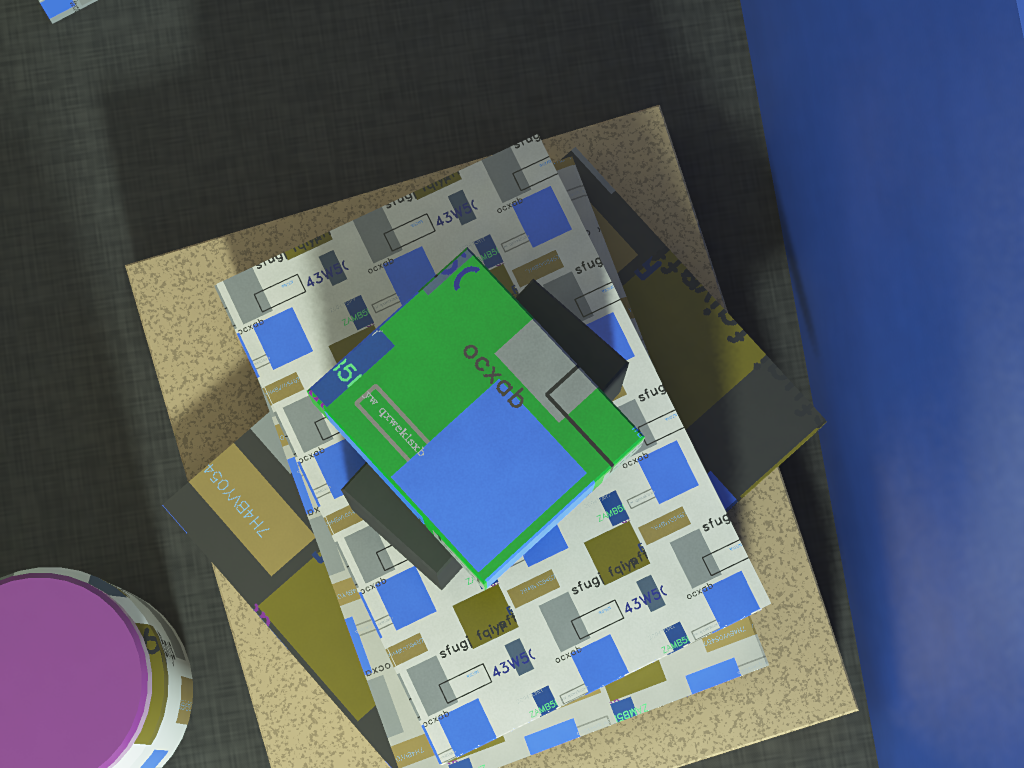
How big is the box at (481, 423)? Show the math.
Real size ≈ 8.7 cm
Edges: (386, 319), (565, 514)
Size in the image = √((565 - 386)² + (514 - 319)²) = 265 px
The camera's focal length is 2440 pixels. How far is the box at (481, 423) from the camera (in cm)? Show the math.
Depth = focal length · real size / size in the image = 2440 · 8.7 / 265 = 80.1 cm
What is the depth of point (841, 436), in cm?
95.9
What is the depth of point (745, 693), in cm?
95.6
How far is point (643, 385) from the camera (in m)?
0.898
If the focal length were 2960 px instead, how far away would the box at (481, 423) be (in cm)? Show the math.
Depth = focal length · real size / size in the image = 2960 · 8.7 / 265 = 97.2 cm
